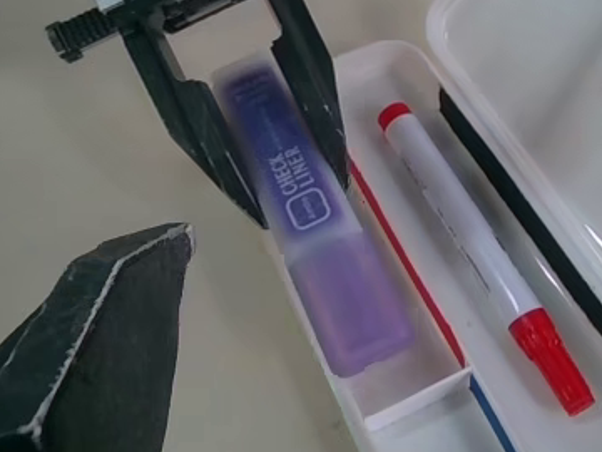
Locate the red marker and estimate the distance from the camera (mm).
<474, 251>, 222 millimeters
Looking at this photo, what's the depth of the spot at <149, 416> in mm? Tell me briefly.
Close to 84 millimeters.
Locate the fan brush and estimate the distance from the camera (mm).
I can't tell, because I don't see any fan brush.
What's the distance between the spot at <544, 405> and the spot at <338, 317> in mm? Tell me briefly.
Best guess: 70 millimeters.
